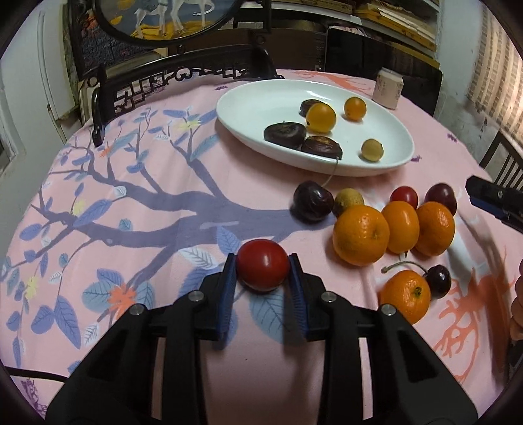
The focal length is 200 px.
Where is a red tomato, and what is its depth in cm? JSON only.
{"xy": [263, 264], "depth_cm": 10.3}
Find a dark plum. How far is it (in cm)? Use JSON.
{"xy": [312, 201], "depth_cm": 13.6}
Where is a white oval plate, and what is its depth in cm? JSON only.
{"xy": [261, 108], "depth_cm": 26.8}
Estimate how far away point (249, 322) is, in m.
0.10
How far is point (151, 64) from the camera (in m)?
0.26
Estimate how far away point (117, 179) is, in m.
0.18
